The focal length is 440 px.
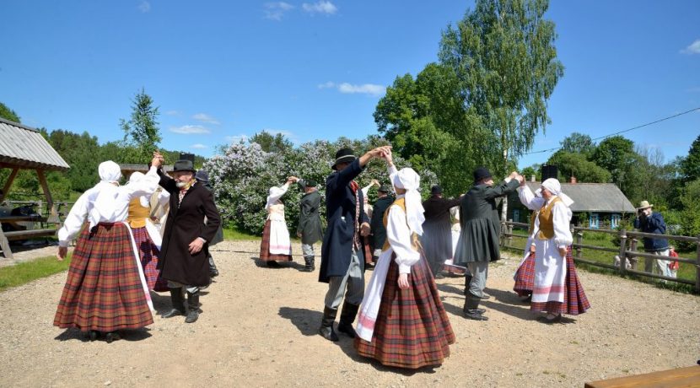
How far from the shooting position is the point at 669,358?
477cm

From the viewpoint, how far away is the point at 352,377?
3975 mm

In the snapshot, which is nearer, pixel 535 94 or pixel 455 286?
pixel 455 286

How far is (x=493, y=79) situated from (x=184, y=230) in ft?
60.1

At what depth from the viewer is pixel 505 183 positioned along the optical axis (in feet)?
19.5

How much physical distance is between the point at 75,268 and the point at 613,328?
656 centimetres

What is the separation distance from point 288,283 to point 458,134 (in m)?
16.8

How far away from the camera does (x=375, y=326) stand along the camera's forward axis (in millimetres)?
4164

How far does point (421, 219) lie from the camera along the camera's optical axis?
13.6 feet

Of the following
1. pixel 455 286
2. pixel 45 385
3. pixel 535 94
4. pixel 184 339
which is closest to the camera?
pixel 45 385

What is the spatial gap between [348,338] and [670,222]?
2962 cm

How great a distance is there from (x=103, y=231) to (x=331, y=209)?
2475 millimetres

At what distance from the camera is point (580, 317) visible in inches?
247

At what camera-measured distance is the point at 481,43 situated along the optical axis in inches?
812

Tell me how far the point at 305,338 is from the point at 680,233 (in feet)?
60.0

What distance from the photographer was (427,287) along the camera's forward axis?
4.09 metres

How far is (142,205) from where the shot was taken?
6250 mm

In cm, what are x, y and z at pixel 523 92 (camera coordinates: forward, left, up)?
(2038, -801, 470)

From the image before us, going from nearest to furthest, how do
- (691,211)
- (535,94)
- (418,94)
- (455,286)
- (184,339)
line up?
(184,339) < (455,286) < (691,211) < (535,94) < (418,94)

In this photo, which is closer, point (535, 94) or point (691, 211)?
point (691, 211)

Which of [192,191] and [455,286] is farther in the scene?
[455,286]

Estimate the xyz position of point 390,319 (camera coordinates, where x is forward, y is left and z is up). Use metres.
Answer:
(4.02, -0.37, -1.14)

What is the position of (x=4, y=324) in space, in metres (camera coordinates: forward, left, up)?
(5.42, 4.24, -1.60)
